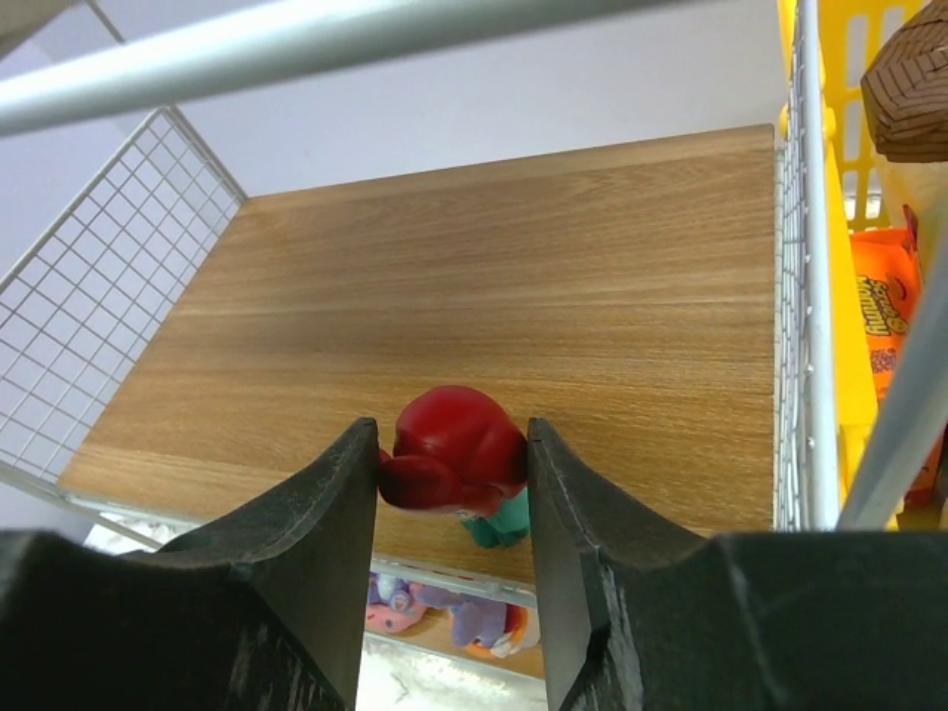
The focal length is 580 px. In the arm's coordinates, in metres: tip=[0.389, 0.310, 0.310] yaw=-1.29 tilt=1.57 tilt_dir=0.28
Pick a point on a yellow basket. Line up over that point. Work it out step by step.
Yellow basket: at (853, 25)
Where the gripper would land: (454, 435)
Error right in the image ≈ 0.200 m
Error up in the image ≈ 0.253 m
Image right, in the arm's axes = (cos(yaw), sin(yaw)) = (cos(-1.29), sin(-1.29)) = (0.277, -0.961)
Image up, in the arm's axes = (-sin(yaw), cos(yaw)) = (0.961, 0.277)
Move = error right × image right + error up × image up = 0.200 × (0.277, -0.961) + 0.253 × (0.961, 0.277) = (0.299, -0.122) m
New position = tip + move = (0.389, 0.310) + (0.299, -0.122) = (0.688, 0.188) m
Length of the move = √(0.299² + (-0.122)²) = 0.323 m
Lined up to begin with (within 0.02 m)? 0.323 ≥ 0.02, so no
